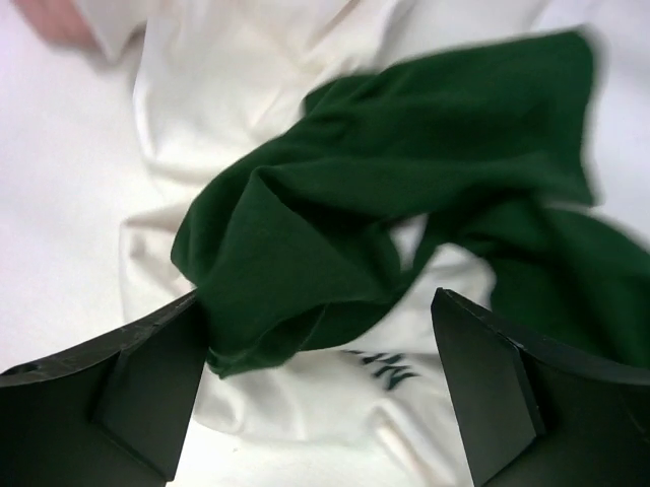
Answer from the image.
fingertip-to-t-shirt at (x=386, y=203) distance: 2.1 in
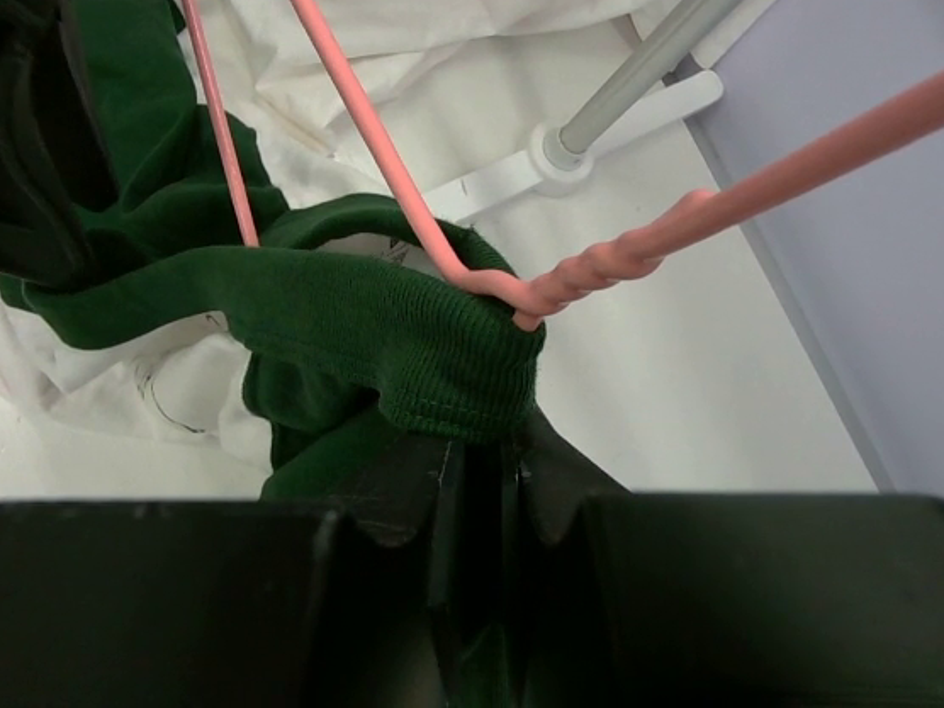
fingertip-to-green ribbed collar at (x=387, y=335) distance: 1.5 in
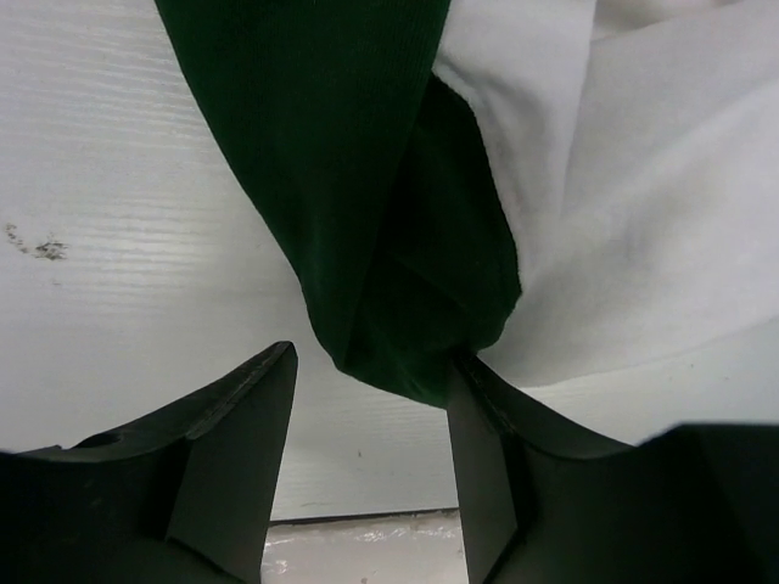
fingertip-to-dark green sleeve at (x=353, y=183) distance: 2.1 in
